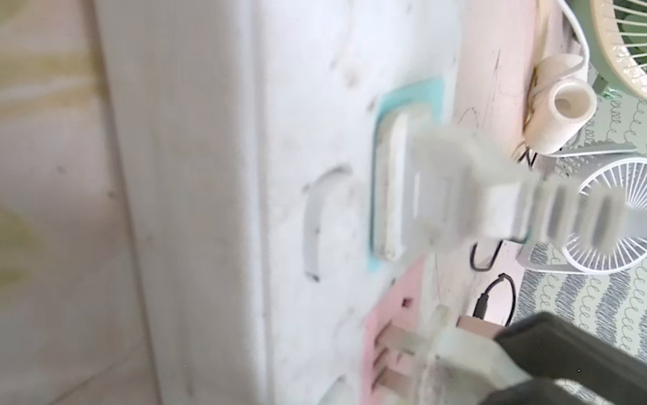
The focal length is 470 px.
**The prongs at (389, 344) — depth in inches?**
4.3 in from the camera.

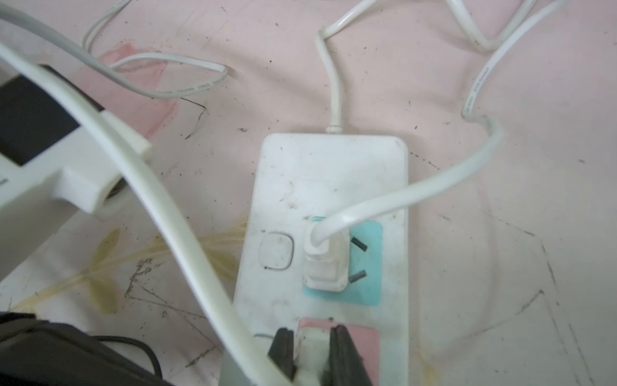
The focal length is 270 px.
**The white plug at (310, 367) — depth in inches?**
2.9 in from the camera.

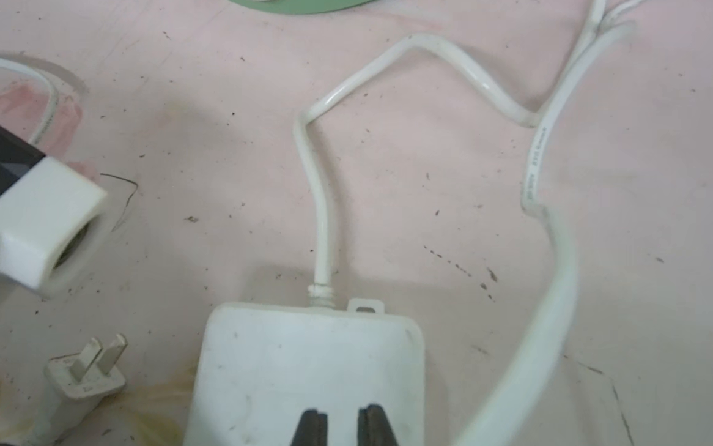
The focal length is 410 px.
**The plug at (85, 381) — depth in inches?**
6.6 in from the camera.

